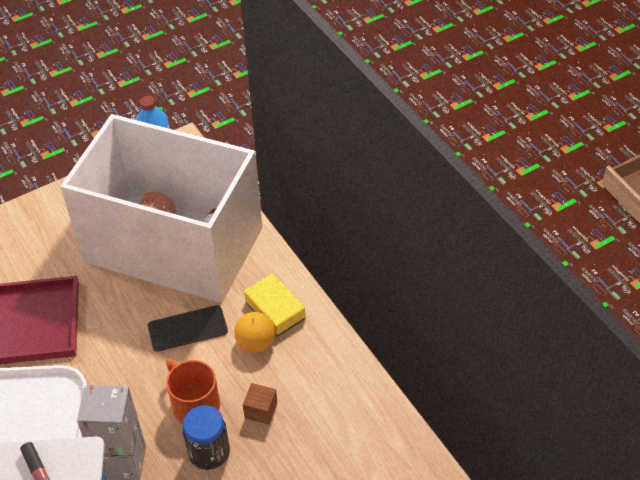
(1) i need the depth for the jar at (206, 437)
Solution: Looks like 1.83m.
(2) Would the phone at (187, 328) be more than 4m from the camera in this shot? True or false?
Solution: False.
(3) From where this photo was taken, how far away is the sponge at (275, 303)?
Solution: Around 2.08m.
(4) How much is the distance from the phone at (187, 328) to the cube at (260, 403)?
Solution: The distance is about 0.24m.
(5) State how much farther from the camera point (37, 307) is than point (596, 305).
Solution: Roughly 0.53m farther from the camera.
